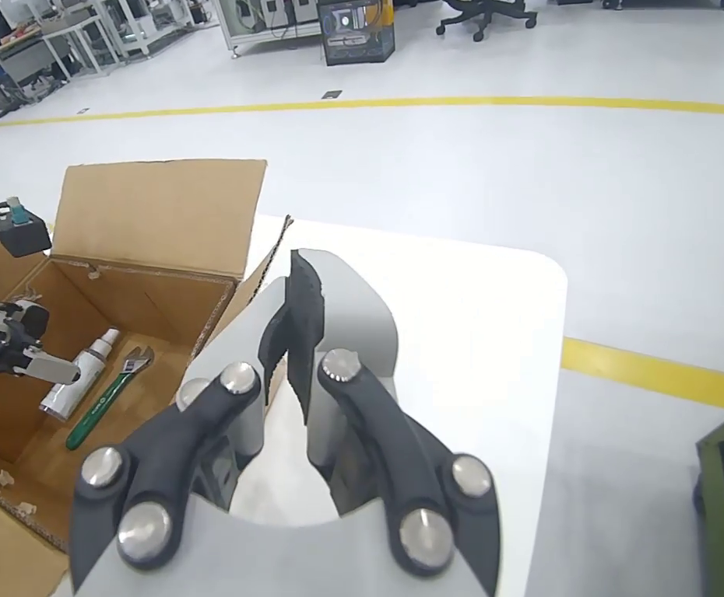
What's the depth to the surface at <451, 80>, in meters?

2.235 meters.

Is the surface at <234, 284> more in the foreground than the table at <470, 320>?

Yep.

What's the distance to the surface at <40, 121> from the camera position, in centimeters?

311.6 centimeters.

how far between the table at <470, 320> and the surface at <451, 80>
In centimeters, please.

224.0 centimeters.

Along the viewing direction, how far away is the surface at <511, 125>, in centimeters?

185.1 centimeters.

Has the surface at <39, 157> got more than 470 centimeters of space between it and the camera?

Nope.

